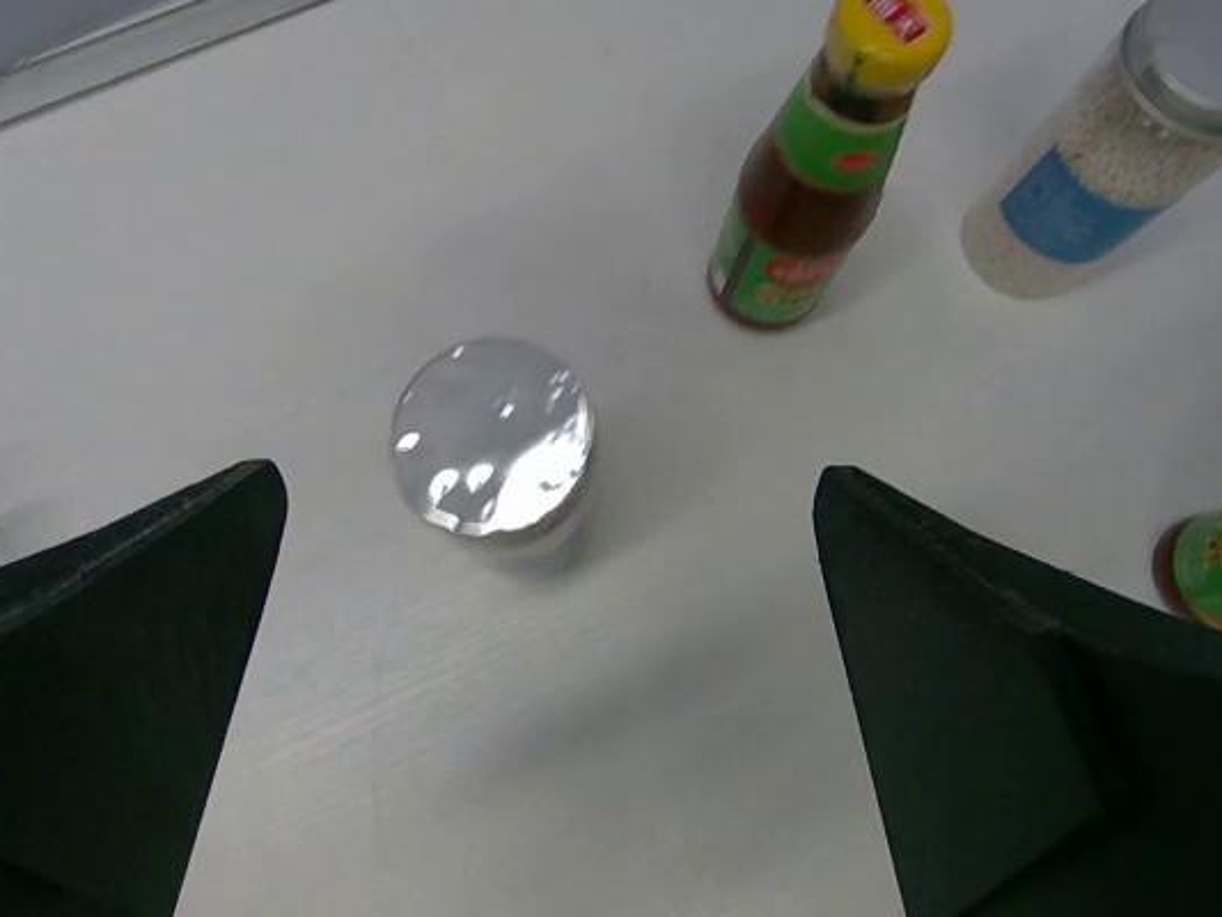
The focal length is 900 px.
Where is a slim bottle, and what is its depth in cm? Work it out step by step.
Location: (812, 177)
Edge pixels: (771, 124), (887, 174)
Apparent size = √((887 - 771)² + (174 - 124)²) = 126 px
True size ≈ 4.2 cm
Distance from the camera = focal length · true size / apparent size = 900 · 4.2 / 126 = 30.0 cm
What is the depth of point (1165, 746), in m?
0.06
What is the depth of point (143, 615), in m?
0.10
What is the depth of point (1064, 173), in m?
0.34
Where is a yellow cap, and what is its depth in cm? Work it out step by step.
Location: (890, 28)
Edge pixels: (832, 11), (946, 49)
Apparent size = √((946 - 832)² + (49 - 11)²) = 120 px
True size ≈ 3.2 cm
Distance from the camera = focal length · true size / apparent size = 900 · 3.2 / 120 = 24.0 cm
